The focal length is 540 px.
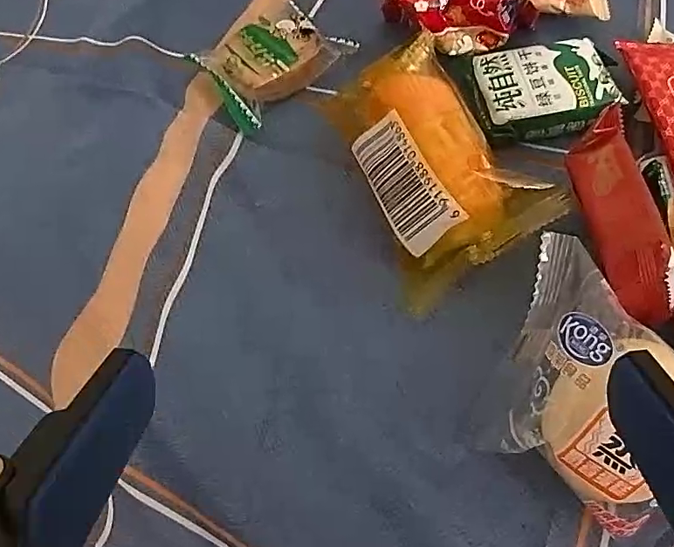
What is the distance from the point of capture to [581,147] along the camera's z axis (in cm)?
17.6

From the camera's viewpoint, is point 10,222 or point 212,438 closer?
point 212,438

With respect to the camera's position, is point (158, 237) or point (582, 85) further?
point (158, 237)

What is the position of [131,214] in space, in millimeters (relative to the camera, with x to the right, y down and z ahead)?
(-103, -27, 254)

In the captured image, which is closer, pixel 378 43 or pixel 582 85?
pixel 582 85

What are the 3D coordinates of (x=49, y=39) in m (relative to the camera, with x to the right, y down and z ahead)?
(-0.216, -0.163, 0.327)

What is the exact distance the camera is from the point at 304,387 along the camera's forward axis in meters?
0.21

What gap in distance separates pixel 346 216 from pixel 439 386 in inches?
3.31

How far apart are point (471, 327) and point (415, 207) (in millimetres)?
56

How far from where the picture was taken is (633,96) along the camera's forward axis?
217 millimetres

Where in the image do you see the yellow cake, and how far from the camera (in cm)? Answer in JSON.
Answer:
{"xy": [434, 169], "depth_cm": 18.2}

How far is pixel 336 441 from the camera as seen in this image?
200 mm

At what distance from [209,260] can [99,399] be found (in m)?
0.15

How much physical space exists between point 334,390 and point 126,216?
13.6 centimetres

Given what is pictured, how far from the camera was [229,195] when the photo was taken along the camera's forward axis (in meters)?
0.25

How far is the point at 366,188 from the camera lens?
0.24m

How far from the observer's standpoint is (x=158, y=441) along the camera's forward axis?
0.21 meters

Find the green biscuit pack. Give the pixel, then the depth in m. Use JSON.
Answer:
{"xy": [534, 91], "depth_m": 0.214}

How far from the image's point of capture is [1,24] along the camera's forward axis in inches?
14.03
